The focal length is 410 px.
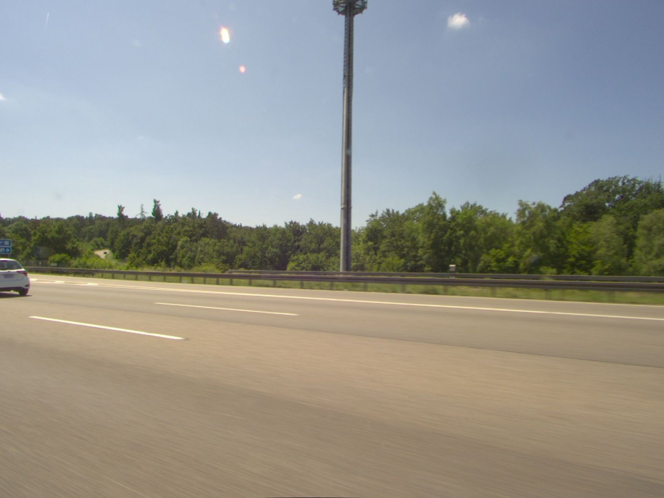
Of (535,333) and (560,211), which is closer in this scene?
(535,333)

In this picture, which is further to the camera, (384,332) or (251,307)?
(251,307)

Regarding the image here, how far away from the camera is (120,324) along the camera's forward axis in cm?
880

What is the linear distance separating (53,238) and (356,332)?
62.0 meters

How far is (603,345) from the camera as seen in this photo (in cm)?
716

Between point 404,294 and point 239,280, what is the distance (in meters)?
11.9

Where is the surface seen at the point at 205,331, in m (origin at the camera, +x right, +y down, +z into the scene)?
(-2.58, 1.62, 8.13)

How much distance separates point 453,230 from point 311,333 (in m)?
49.3

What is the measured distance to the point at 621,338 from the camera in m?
7.83

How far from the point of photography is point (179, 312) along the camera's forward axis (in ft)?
35.4

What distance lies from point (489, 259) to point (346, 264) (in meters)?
16.7

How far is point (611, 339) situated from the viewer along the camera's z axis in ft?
25.4

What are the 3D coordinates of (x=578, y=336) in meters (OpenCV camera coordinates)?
(4.66, 1.60, 7.96)

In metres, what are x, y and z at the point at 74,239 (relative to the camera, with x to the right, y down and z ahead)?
(-37.41, -1.35, 57.18)

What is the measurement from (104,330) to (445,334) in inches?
272

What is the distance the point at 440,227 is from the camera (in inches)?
2057

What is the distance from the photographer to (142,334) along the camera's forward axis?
7.76 metres

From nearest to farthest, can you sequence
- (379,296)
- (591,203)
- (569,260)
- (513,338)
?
(513,338) < (379,296) < (569,260) < (591,203)

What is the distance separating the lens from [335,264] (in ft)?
205

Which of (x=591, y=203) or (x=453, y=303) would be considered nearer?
(x=453, y=303)

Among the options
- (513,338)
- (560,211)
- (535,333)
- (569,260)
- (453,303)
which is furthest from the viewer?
(560,211)

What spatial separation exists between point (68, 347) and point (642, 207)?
98.4 metres

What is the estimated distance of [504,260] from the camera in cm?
4968
